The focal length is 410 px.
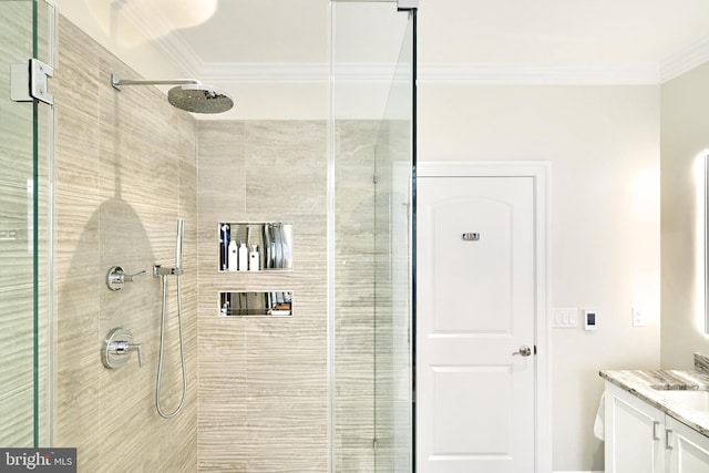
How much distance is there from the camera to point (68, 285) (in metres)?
1.33

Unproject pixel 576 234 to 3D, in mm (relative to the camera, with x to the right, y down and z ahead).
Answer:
(1329, -13, 2471)

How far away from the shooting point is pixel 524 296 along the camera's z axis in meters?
2.46

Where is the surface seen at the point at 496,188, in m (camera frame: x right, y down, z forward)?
(0.86, -0.29, 2.48)

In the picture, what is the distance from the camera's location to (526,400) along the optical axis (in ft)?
8.04

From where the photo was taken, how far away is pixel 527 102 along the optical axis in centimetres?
247

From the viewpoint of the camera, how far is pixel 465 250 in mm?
2482

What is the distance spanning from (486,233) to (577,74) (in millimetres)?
1082

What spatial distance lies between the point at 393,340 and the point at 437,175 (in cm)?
160

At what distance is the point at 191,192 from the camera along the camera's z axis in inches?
88.1

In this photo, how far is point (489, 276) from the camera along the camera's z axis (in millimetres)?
2477

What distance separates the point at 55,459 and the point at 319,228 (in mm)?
1651

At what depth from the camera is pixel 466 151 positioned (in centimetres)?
247

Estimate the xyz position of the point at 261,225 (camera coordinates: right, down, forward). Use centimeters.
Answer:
(-53, -6, 236)

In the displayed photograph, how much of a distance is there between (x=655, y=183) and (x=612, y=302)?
764mm

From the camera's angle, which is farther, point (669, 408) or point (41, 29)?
point (669, 408)

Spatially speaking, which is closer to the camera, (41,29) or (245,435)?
(41,29)

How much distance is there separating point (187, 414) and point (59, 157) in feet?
5.05

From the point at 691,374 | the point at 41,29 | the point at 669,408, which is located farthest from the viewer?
the point at 691,374

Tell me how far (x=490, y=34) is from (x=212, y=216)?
1760mm

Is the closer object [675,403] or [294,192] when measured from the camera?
[675,403]

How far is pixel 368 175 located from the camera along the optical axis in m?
1.05

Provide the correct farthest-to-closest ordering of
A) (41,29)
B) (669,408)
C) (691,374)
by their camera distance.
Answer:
(691,374)
(669,408)
(41,29)
